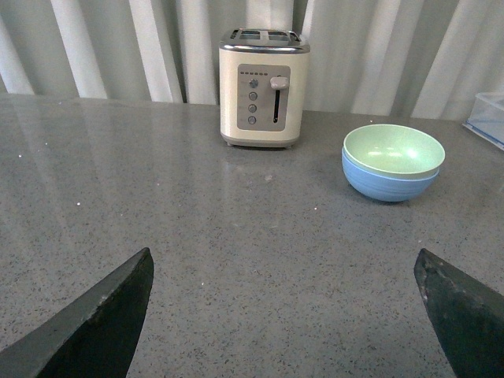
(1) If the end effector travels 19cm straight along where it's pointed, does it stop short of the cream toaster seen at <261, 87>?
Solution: yes
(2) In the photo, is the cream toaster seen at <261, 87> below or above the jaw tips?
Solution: above
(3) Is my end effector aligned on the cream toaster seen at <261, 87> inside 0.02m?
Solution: no
